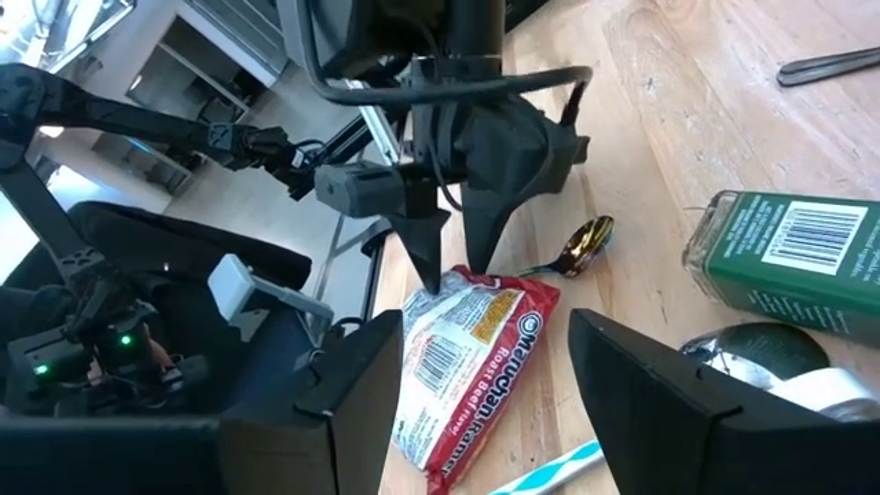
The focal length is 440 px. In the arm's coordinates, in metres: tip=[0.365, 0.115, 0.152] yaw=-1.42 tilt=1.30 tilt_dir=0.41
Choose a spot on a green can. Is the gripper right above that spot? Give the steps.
Green can: pixel (787, 248)
Going straight down, the gripper lands at: (711, 487)
Error right in the image ≈ 0.070 m
Error up in the image ≈ 0.057 m
Image right, in the arm's axes = (cos(yaw), sin(yaw)) = (cos(-1.42), sin(-1.42)) = (0.150, -0.989)
Image up, in the arm's axes = (-sin(yaw), cos(yaw)) = (0.989, 0.150)
Move = error right × image right + error up × image up = 0.070 × (0.150, -0.989) + 0.057 × (0.989, 0.150) = (0.067, -0.061) m
Target = tip + move = (0.365, 0.115) + (0.067, -0.061) = (0.432, 0.054) m
Length of the move = √(0.067² + (-0.061)²) = 0.091 m
Lined up (within 0.02 m)? 0.091 ≥ 0.02, so no
